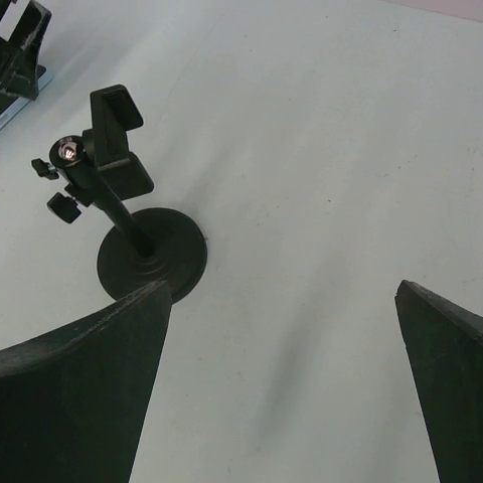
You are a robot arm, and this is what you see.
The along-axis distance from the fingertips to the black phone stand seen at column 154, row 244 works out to 173 millimetres.
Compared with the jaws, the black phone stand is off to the left.
